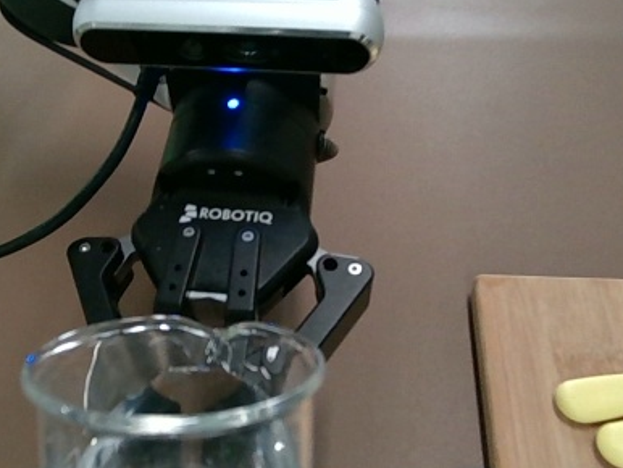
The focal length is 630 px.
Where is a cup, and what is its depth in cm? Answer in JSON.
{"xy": [178, 422], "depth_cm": 11.2}
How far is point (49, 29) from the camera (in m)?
0.290
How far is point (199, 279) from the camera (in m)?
0.215
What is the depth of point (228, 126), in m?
0.239
